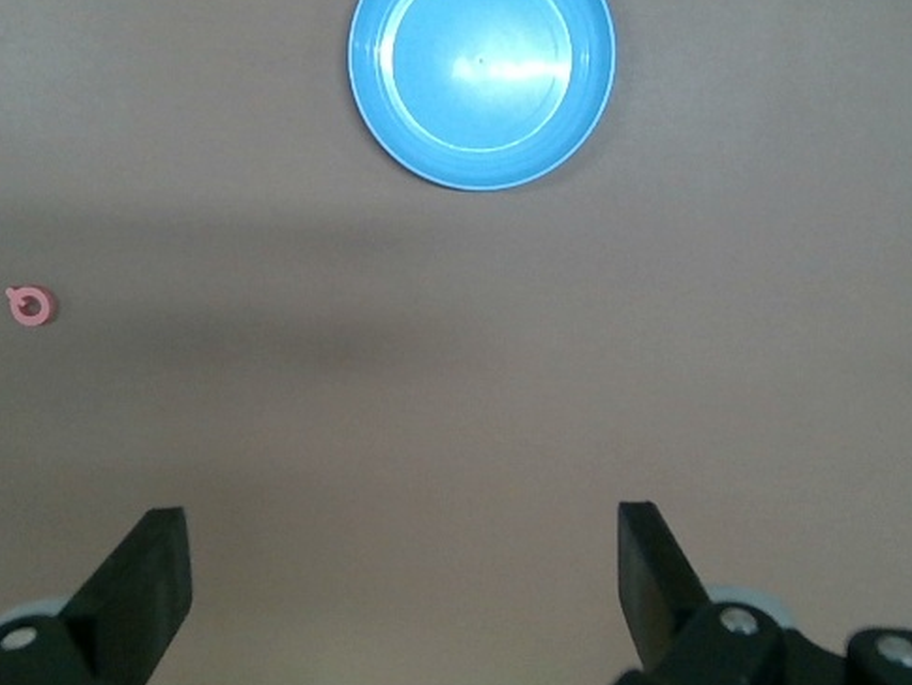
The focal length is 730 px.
Q: Left or right: where is the blue plate @ 482,51 relative to the jaws?
A: Right.
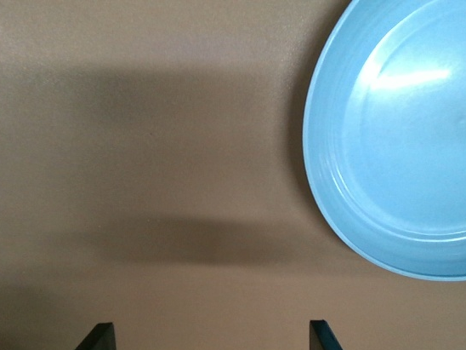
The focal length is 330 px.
Q: Left or right: where is the blue plate @ 411,137 relative to the jaws?
A: Right.
